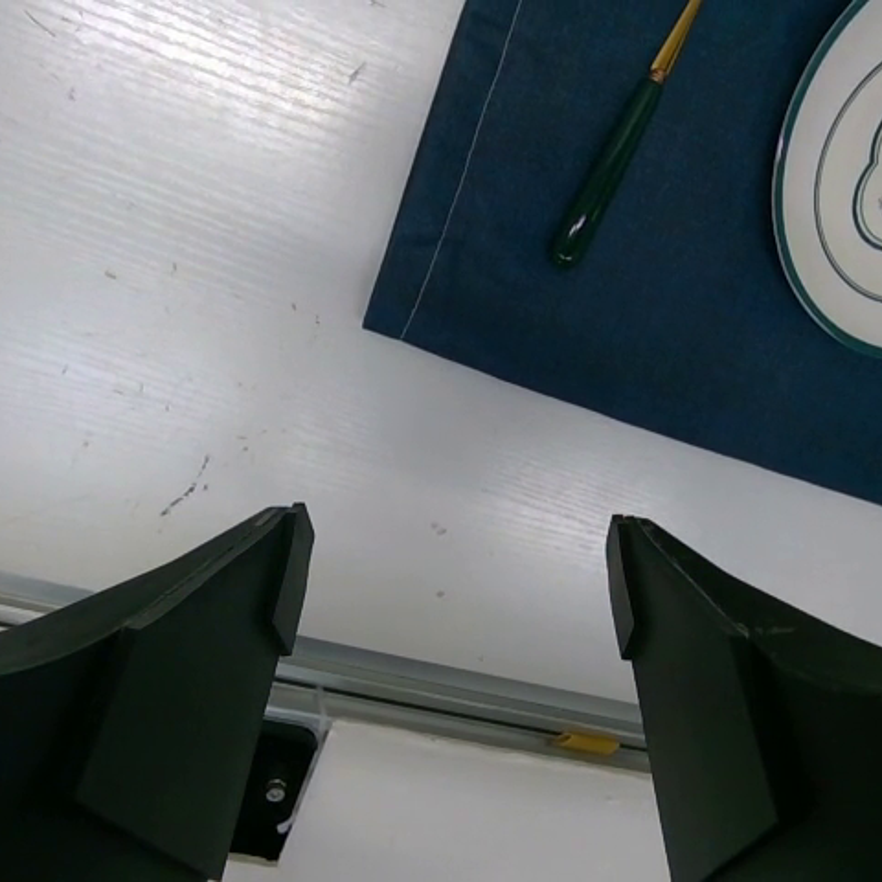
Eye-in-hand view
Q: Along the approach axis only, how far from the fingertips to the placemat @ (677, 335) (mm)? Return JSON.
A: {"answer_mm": 179}
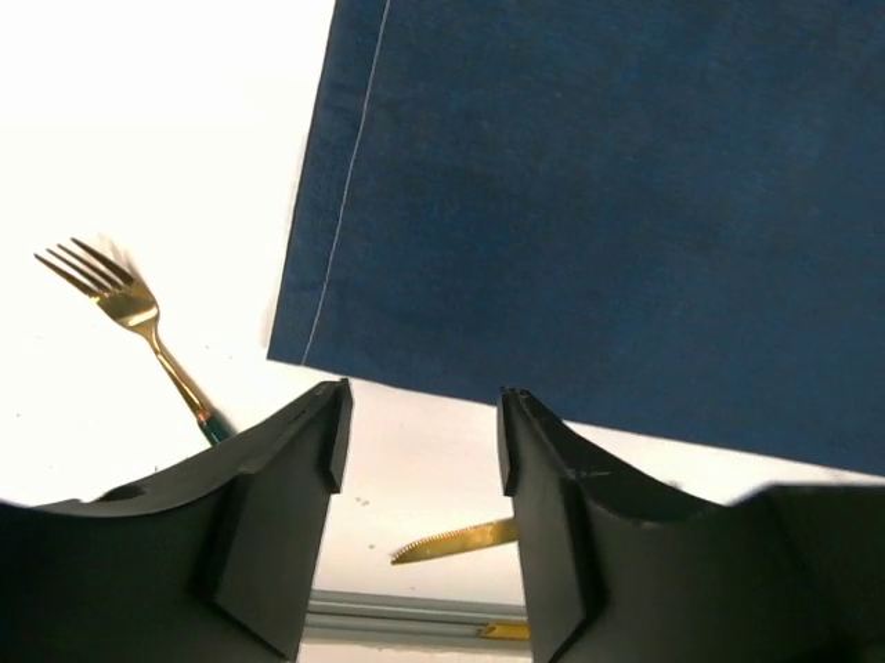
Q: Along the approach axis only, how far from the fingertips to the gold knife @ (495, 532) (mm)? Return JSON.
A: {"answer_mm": 45}
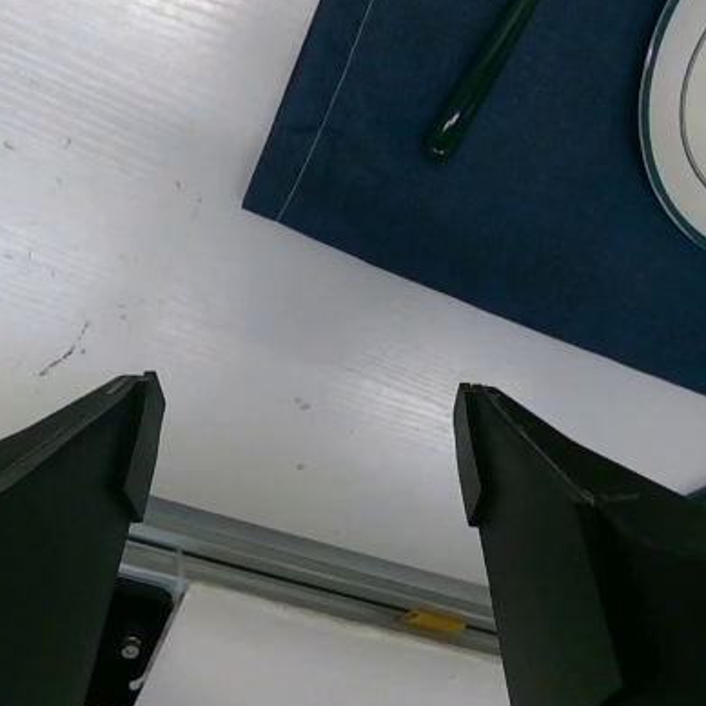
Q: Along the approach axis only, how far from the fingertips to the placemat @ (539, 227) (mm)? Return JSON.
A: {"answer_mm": 178}
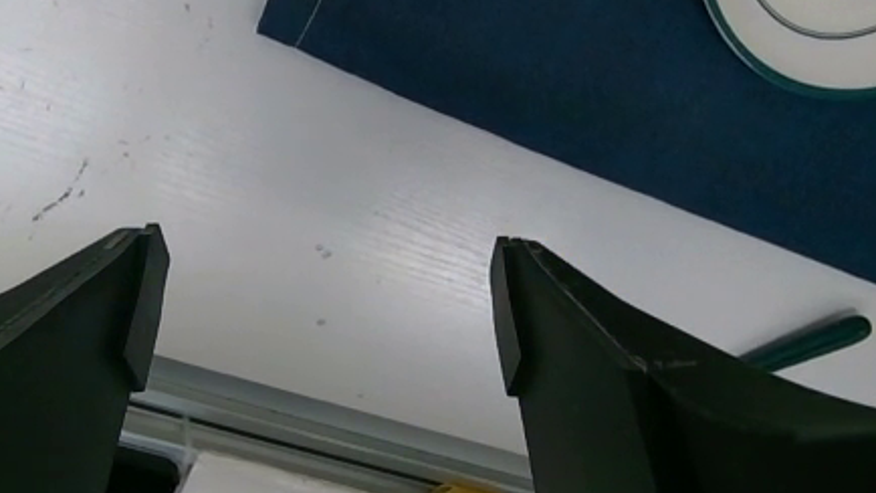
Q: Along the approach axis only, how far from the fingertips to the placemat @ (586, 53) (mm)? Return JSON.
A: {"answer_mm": 185}
